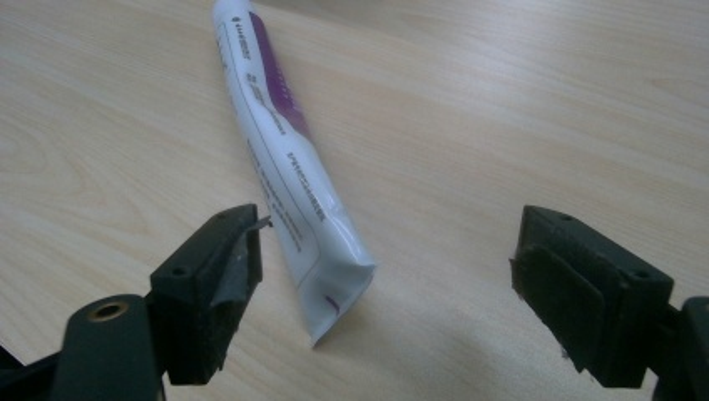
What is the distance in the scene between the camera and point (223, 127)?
0.622ft

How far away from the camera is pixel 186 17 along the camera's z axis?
247 mm

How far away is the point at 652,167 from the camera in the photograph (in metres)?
0.161

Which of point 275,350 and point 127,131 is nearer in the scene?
point 275,350

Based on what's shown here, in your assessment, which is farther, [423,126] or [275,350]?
[423,126]

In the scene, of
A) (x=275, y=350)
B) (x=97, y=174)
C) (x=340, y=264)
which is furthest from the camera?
(x=97, y=174)

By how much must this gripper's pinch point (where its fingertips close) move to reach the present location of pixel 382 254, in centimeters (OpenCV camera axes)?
(0.3, 1.5, 3.4)

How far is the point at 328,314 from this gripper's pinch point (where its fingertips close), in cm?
3.5

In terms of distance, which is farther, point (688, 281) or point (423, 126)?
point (423, 126)

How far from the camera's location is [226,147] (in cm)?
18.2

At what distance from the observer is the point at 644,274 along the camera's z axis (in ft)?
0.208

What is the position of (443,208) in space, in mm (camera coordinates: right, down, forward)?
(39, 3, 156)

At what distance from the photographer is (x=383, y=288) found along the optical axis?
139mm

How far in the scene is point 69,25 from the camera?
0.252 m

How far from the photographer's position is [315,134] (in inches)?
7.22

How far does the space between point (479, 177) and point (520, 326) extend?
0.065 metres

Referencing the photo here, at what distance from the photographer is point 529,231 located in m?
0.090

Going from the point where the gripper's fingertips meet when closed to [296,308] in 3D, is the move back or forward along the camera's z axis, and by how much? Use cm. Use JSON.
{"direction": "forward", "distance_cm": 2.3}

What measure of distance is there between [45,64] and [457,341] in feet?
0.944

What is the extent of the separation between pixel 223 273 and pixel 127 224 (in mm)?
115

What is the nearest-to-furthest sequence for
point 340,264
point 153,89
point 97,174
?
point 340,264 < point 97,174 < point 153,89

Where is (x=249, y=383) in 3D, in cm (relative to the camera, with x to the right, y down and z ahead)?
(-3.5, 6.3, 12.4)

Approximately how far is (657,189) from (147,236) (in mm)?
221

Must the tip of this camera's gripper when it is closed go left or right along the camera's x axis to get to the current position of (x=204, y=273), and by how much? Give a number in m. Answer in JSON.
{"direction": "left", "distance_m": 0.036}

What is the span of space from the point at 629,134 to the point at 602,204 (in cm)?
4.6

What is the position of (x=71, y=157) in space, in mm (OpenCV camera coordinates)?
(-145, -22, 186)

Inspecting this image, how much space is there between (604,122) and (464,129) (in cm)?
6.8
